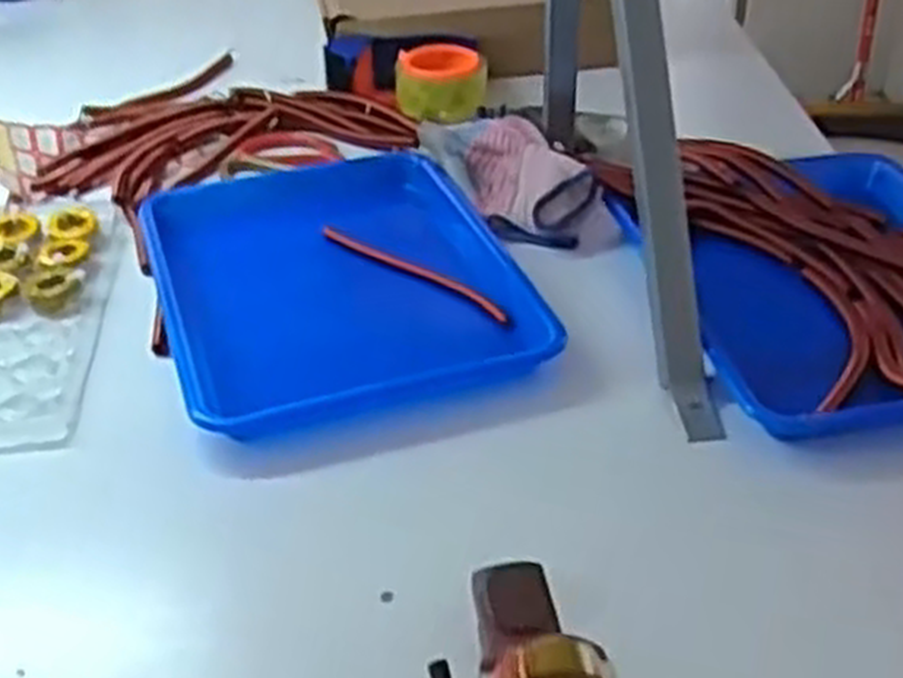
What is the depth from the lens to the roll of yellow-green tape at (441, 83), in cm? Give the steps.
Opposite edges: (395, 81), (487, 81)
Physical span parallel to the image plane ≈ 9.0 cm
Span in the image = 487 − 395 = 92 px
Focal length ≈ 1140 px
Distance = focal length × physical span ÷ span in the image = 1140 × 9.0 ÷ 92 = 111.5 cm
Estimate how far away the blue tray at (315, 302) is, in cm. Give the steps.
Opposite edges: (184, 409), (561, 322)
Physical span parallel to the image plane ≈ 28.9 cm
Span in the image = √((561 − 184)² + (409 − 322)²) = 387 px
Distance = focal length × physical span ÷ span in the image = 1140 × 28.9 ÷ 387 = 85.1 cm
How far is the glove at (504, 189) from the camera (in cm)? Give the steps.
Opposite edges: (419, 127), (616, 236)
Physical span parallel to the image plane ≈ 18.7 cm
Span in the image = √((616 − 419)² + (236 − 127)²) = 225 px
Distance = focal length × physical span ÷ span in the image = 1140 × 18.7 ÷ 225 = 94.7 cm
